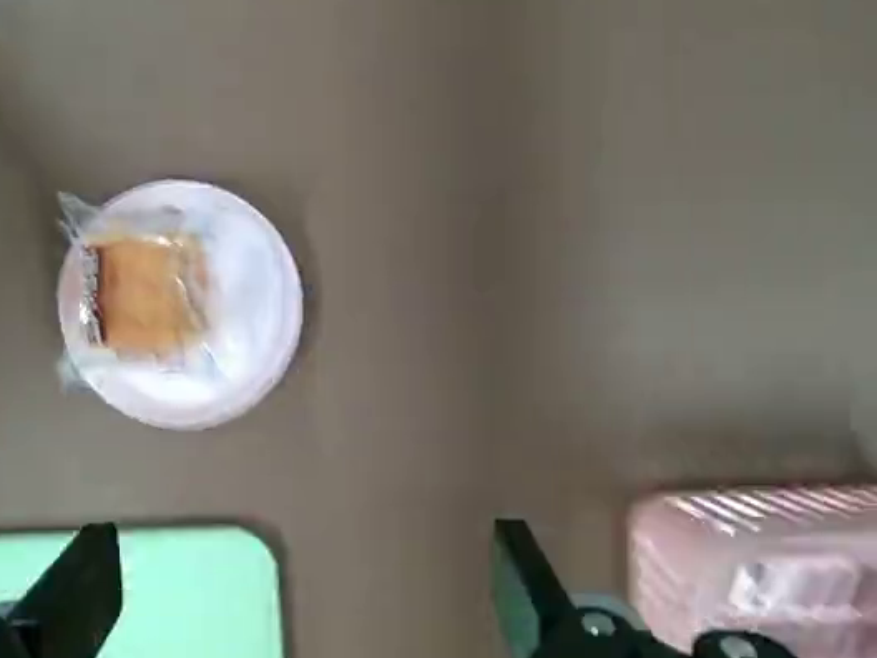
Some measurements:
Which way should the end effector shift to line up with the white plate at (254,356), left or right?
To line up with the white plate at (254,356), the gripper must shift left.
